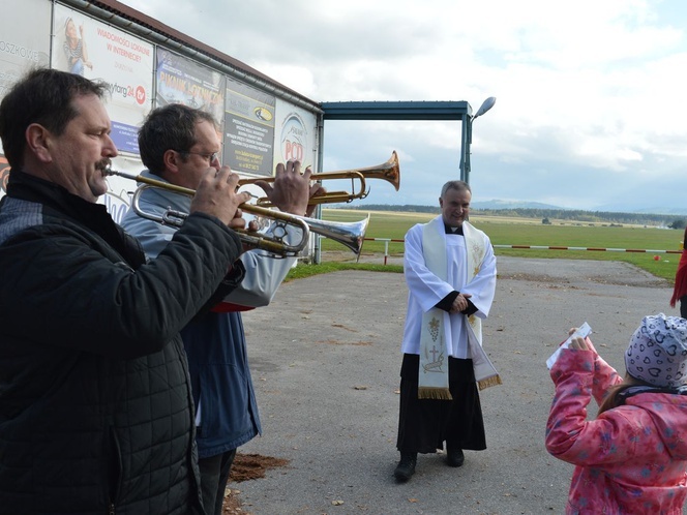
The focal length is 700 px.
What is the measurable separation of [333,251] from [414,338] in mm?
24046

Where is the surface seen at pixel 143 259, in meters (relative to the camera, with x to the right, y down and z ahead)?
(-0.60, 0.00, 2.11)

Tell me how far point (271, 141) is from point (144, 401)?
16.4 meters

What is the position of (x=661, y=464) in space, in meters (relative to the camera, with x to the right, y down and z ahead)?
(1.17, 0.77, 2.56)

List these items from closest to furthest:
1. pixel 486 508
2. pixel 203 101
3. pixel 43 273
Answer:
pixel 43 273
pixel 486 508
pixel 203 101

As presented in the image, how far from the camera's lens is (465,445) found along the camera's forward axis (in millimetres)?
5208

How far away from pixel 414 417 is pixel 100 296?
384 cm

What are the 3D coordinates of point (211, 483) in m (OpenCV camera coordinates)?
(-0.50, 0.85, 2.63)

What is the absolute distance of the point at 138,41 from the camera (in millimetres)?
12201

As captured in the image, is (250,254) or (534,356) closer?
(250,254)

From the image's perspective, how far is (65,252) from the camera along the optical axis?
1.64 meters

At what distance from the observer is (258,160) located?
56.5 feet

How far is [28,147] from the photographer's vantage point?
1.79 metres

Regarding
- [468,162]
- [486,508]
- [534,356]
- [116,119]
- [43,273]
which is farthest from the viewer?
[468,162]

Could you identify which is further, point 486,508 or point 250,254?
point 486,508

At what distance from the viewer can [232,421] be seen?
2585 mm

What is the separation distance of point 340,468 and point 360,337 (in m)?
4.90

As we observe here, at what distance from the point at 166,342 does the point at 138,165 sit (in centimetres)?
1146

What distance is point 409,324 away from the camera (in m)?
5.50

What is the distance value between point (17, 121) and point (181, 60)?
1256 centimetres

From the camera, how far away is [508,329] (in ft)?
36.2

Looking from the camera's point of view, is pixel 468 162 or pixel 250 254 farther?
pixel 468 162

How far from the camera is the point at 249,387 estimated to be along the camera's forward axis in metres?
2.72
